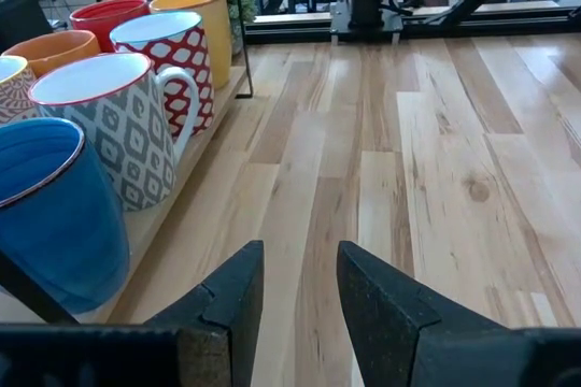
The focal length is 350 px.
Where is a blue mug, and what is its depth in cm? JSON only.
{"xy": [20, 176], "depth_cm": 22.2}
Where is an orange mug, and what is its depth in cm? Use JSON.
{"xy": [50, 46], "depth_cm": 36.3}
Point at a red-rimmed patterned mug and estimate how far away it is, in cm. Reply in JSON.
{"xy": [165, 36], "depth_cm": 29.0}
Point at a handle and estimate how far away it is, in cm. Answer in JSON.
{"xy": [174, 73], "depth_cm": 26.4}
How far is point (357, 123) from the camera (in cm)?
43.6
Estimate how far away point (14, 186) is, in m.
0.22
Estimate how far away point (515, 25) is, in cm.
58.4
